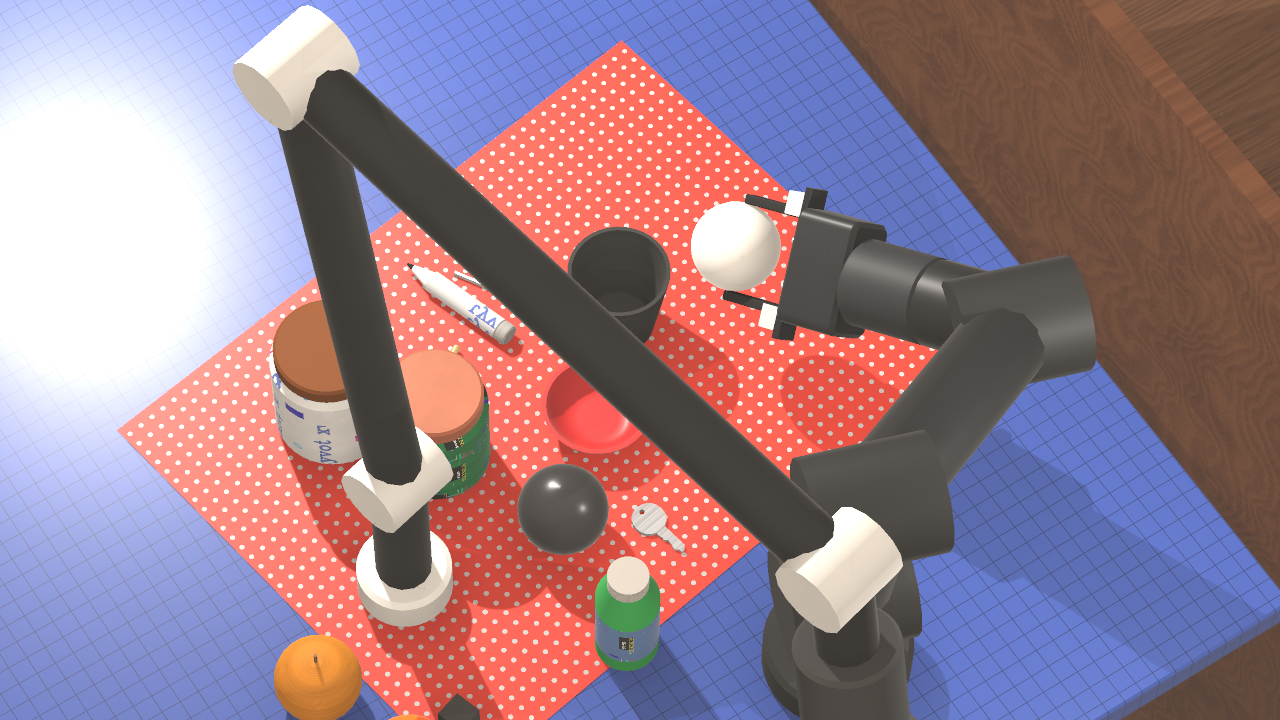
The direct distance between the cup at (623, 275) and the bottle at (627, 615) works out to one foot.
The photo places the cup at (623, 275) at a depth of eleven feet.
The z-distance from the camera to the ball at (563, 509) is eleven feet.
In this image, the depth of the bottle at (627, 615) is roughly eleven feet.
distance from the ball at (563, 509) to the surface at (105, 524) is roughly one foot
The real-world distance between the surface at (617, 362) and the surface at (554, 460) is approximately two feet.
